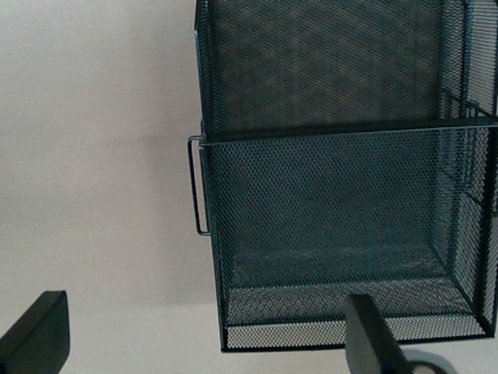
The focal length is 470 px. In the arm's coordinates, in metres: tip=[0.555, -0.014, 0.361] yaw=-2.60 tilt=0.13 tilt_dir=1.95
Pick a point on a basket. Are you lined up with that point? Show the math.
Basket: at (391, 76)
Going straight down, the gripper lands at: (232, 145)
Offset right in the image ≈ 0.166 m
Offset up in the image ≈ 0.033 m
Image right, in the arm's axes = (cos(yaw), sin(yaw)) = (cos(-2.60), sin(-2.60)) = (-0.857, -0.516)
Image up, in the arm's axes = (-sin(yaw), cos(yaw)) = (0.516, -0.857)
Move = offset right * image right + offset up * image up = 0.166 * (-0.857, -0.516) + 0.033 * (0.516, -0.857) = (-0.125, -0.114) m
Goal = tip + move = (0.555, -0.014) + (-0.125, -0.114) = (0.430, -0.128) m
Distance to move = sqrt((-0.125)^2 + (-0.114)^2) = 0.169 m
Lined up (within 0.02 m)? 0.169 >= 0.02, so no
